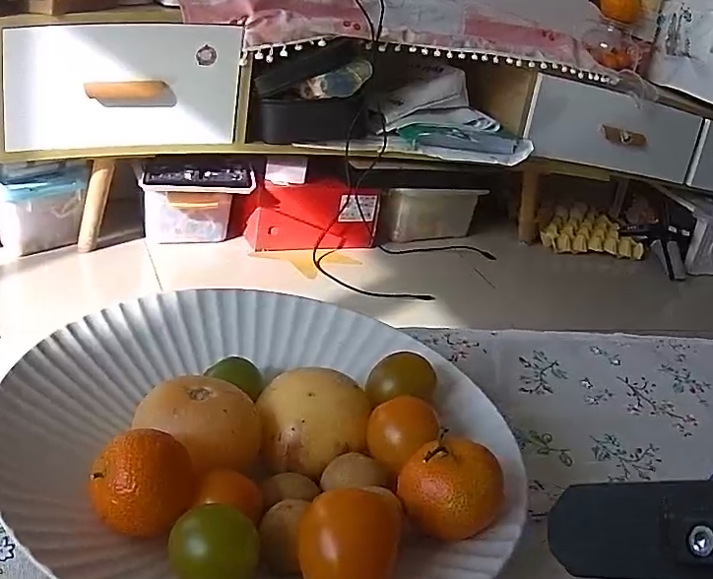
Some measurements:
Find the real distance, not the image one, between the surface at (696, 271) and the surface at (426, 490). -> 1611 mm
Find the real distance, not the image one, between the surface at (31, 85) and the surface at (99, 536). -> 930 mm
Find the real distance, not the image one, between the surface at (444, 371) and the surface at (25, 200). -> 957 mm
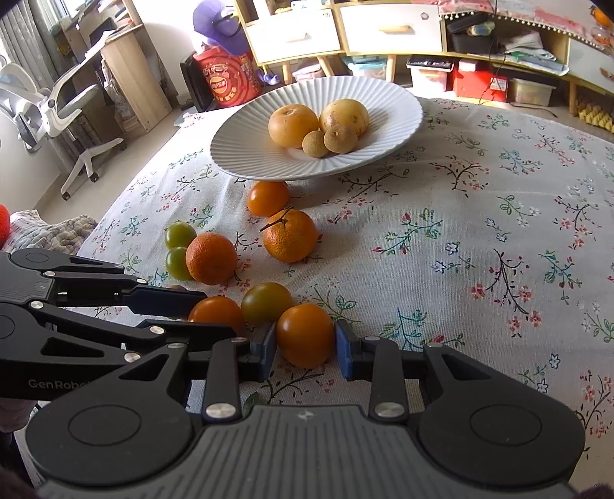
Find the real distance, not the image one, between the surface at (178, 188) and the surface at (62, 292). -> 202 mm
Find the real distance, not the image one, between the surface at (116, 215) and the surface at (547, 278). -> 438 mm
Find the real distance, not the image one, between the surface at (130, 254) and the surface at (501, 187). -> 348 mm
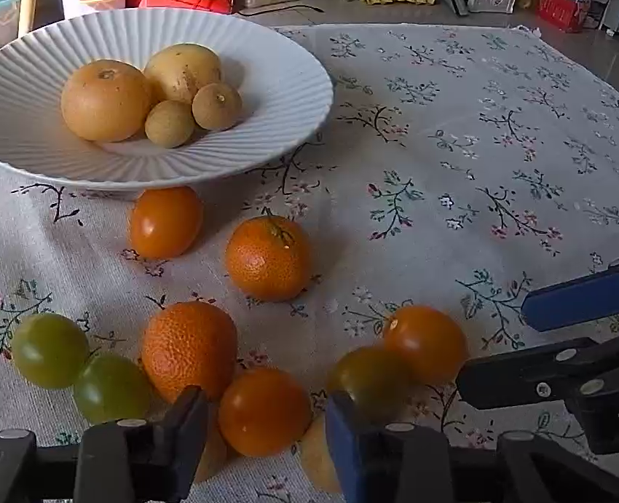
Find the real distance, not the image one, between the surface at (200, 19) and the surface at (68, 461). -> 332 mm
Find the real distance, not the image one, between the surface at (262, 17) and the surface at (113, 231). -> 1153 mm
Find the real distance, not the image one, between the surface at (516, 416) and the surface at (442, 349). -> 47 mm
